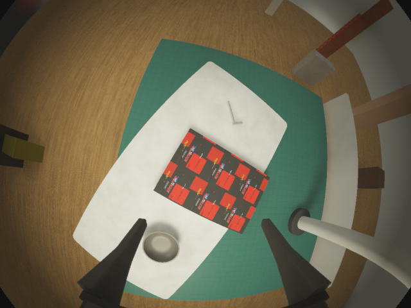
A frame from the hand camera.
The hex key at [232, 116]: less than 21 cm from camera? no
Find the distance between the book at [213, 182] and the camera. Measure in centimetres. about 33.9 cm
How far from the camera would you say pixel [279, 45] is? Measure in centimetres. about 139.0 cm
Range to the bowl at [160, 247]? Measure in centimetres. about 30.4 cm
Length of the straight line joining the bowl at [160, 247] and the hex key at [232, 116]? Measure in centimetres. about 37.3 cm
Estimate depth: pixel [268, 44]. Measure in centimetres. about 134.3 cm
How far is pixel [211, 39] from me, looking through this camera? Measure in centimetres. about 117.4 cm
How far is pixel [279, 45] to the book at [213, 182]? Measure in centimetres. about 197.1 cm
